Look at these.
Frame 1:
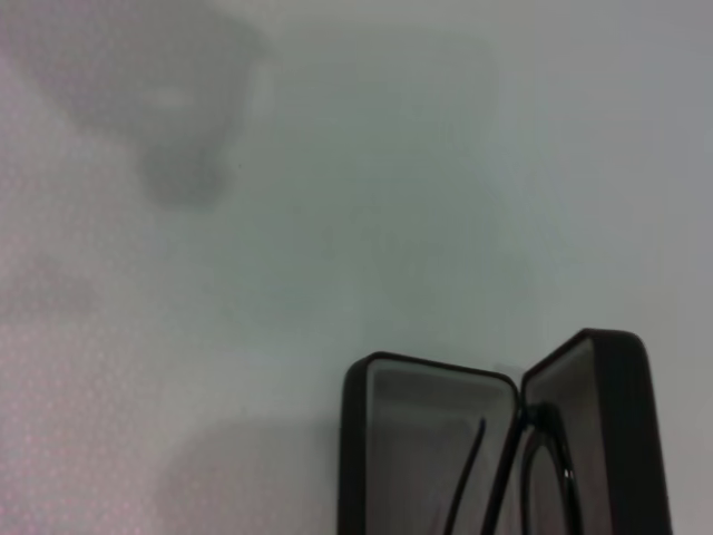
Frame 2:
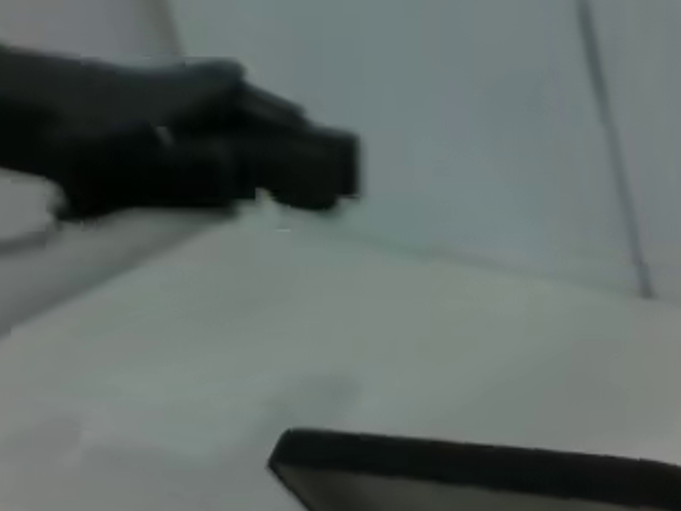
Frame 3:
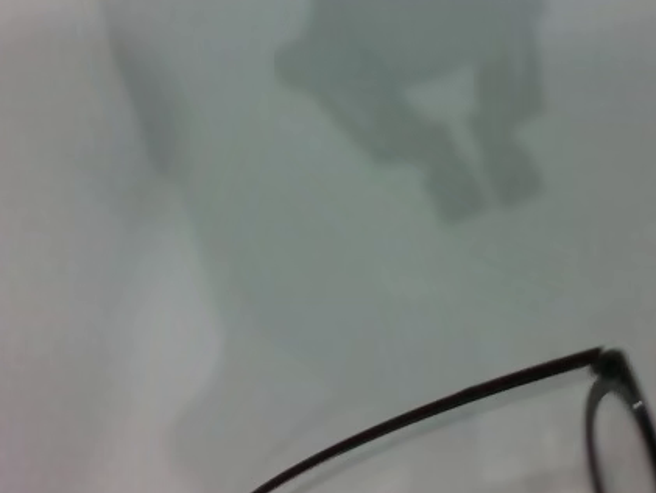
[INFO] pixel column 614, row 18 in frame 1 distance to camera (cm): 43.4
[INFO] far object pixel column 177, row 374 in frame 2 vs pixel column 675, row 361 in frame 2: pixel column 177, row 374 in frame 2
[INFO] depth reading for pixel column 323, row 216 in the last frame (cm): 31.4
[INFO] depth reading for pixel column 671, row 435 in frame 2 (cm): 58.1
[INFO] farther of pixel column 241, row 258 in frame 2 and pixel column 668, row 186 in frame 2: pixel column 241, row 258 in frame 2
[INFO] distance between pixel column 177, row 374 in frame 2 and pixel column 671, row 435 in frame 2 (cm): 29.7
